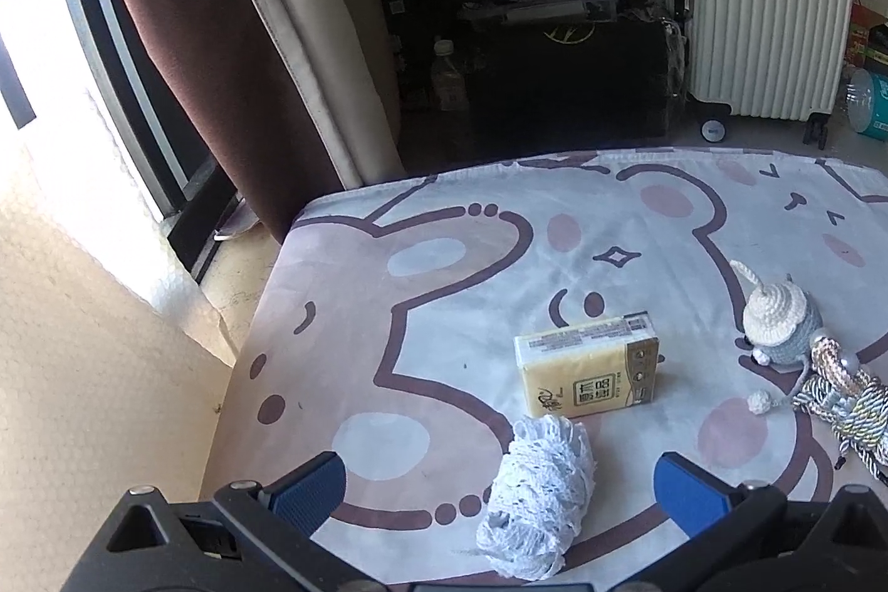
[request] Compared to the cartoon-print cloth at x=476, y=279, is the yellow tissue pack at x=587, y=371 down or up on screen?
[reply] down
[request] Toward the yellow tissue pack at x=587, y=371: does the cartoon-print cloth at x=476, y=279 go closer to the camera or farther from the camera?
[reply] closer
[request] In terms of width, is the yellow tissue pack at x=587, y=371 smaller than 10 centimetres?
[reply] yes
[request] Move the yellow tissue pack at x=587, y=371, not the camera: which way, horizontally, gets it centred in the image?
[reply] left
